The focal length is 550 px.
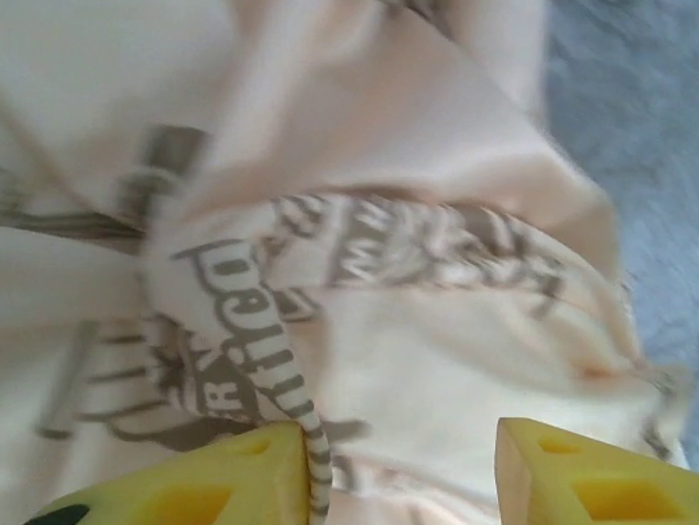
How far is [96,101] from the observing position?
0.116m

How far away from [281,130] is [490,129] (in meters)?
0.051

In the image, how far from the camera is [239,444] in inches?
3.25

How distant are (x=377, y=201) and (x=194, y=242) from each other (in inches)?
1.58

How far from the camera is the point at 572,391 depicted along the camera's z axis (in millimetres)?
143

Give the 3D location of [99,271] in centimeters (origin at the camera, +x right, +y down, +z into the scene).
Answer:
(-5.2, 0.2, 11.8)

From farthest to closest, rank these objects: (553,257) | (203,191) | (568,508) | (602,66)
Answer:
(602,66)
(553,257)
(203,191)
(568,508)

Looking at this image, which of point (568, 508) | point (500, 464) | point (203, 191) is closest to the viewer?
point (568, 508)

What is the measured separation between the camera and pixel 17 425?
0.382 feet

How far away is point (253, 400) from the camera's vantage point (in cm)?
10.4

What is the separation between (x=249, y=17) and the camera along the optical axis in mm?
122

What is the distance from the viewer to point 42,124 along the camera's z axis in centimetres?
11.2

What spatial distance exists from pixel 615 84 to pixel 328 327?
7.23 inches

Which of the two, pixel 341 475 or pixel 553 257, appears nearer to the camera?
pixel 341 475

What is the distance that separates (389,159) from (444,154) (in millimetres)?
14

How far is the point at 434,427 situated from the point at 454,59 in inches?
3.51

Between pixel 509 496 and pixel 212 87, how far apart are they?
0.098 metres

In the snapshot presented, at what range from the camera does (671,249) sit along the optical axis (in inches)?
10.40

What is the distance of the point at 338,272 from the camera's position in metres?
0.117

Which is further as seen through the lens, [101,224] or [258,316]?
[101,224]

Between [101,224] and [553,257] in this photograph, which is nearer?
[101,224]

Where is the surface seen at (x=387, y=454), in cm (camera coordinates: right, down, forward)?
(0.8, 4.0, 11.6)

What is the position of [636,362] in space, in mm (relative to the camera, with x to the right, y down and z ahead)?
(91, 32, 168)
